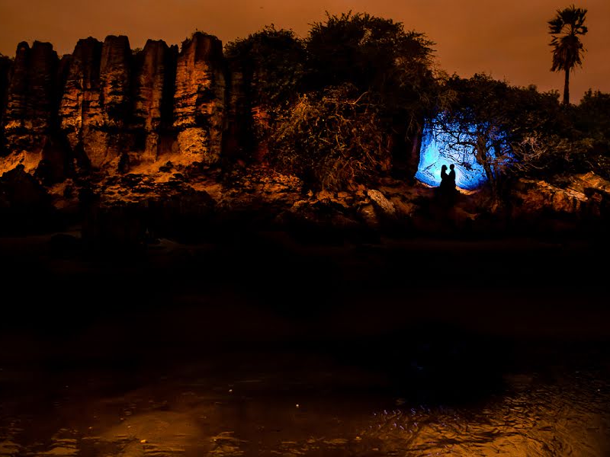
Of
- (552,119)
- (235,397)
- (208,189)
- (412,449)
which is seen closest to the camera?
(412,449)

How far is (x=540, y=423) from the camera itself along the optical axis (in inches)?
157

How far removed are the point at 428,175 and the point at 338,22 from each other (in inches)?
322

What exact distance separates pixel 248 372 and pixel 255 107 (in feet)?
48.6

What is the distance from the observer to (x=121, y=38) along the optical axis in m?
17.0

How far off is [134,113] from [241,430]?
15.9m

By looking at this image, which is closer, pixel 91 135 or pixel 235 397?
pixel 235 397

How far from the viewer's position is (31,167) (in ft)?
52.7

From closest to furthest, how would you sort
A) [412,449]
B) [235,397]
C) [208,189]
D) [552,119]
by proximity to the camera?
1. [412,449]
2. [235,397]
3. [208,189]
4. [552,119]

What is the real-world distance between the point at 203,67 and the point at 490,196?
43.0 ft

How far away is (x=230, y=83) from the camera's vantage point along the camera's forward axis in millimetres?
17753

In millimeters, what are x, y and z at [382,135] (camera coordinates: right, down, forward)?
(3392, -4073, 18883)

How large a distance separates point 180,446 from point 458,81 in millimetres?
21456

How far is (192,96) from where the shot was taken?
54.8 ft

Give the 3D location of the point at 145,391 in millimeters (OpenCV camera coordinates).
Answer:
(-1613, 1649, 4289)

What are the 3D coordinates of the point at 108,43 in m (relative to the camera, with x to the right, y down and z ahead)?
(-7.84, -7.41, 16.94)

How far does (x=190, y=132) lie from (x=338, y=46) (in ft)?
24.5

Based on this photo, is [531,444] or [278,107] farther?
[278,107]

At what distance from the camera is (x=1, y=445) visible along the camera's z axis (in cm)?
327

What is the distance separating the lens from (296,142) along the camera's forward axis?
17293 mm

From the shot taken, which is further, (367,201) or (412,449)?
(367,201)

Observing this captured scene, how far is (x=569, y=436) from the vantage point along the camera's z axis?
3795 mm

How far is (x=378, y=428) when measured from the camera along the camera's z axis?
3.76 m
